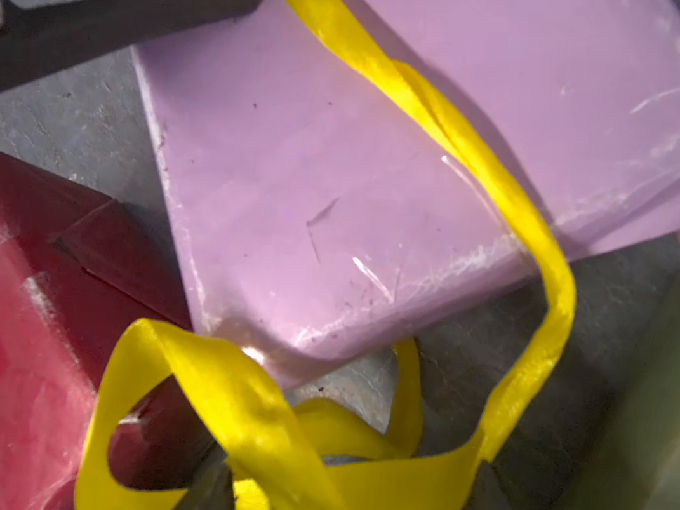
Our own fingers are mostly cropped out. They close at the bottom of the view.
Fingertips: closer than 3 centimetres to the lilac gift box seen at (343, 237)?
Nope
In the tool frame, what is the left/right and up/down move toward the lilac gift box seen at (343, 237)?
Left by 0.2 centimetres, up by 4.4 centimetres
